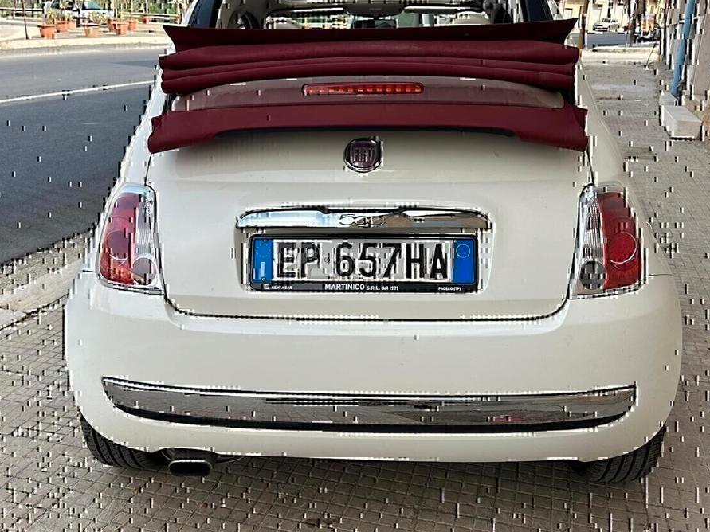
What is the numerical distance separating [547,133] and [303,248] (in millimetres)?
735

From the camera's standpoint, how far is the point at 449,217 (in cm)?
245

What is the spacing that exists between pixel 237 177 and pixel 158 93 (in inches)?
23.6

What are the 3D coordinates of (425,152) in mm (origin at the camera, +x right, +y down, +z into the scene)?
(197, -316, 2510)

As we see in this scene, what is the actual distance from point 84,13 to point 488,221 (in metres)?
57.4

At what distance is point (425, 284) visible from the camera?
246 cm

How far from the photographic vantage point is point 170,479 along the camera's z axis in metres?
3.16

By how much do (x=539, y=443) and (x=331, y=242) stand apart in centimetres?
80

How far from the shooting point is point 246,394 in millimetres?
2464

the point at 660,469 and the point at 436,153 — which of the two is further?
the point at 660,469

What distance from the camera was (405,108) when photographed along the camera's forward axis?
96.9 inches

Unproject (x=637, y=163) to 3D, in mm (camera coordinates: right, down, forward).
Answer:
(3051, -1105, 9778)

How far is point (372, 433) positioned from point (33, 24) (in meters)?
58.4

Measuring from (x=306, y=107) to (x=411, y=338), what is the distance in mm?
693

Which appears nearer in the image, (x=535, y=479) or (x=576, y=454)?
(x=576, y=454)

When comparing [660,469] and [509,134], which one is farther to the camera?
[660,469]

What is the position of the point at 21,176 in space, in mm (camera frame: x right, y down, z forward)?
(-3080, -829, 8307)

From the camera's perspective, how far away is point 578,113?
2.62 meters

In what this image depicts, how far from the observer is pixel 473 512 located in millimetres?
2978

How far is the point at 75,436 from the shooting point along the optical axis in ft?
11.3

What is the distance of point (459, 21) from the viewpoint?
561 centimetres
